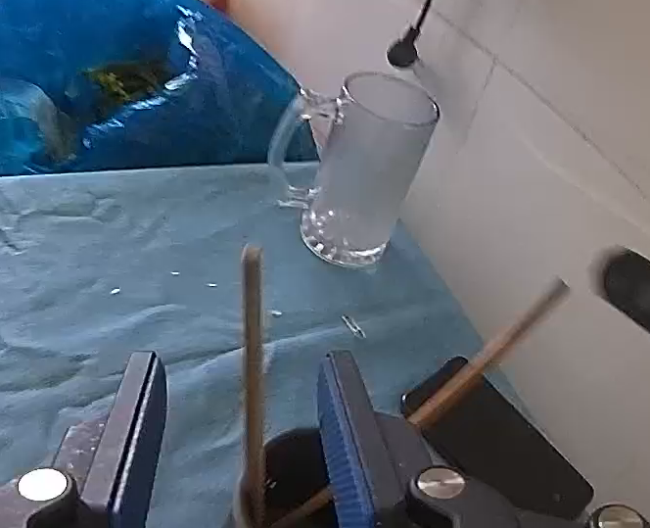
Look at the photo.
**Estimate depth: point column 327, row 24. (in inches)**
33.7 inches

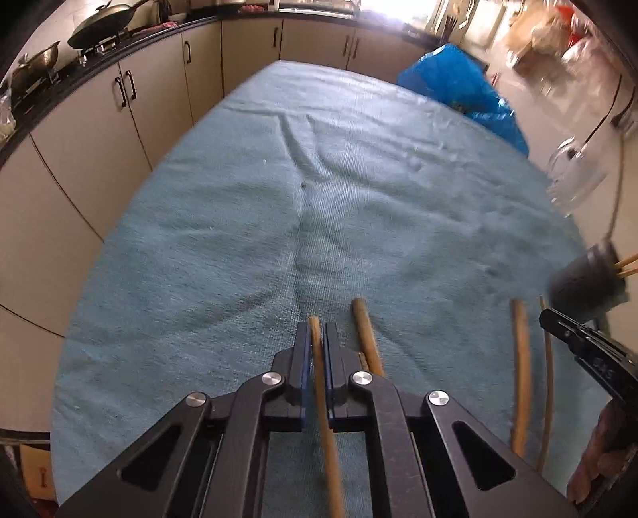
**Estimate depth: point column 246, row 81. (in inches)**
10.7 inches

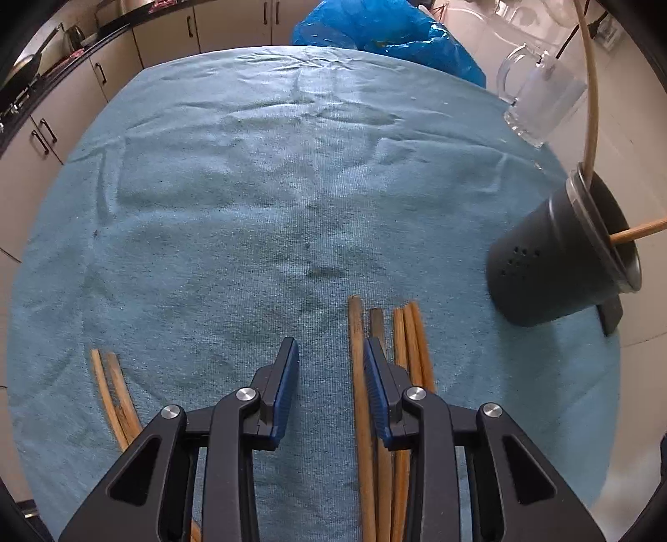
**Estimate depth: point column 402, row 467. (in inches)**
4.2 inches

